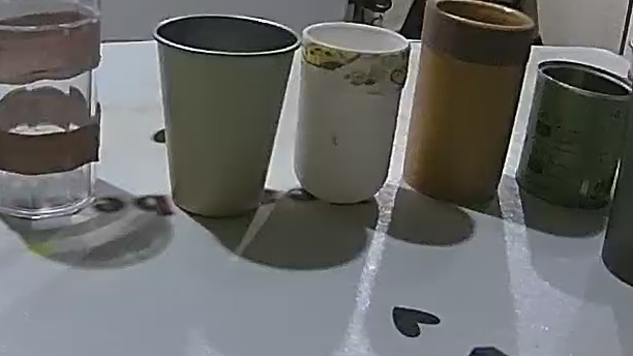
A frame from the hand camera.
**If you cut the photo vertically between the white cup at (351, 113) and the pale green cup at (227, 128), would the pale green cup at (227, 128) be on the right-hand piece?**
no

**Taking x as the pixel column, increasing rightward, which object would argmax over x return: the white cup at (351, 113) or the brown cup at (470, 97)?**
the brown cup

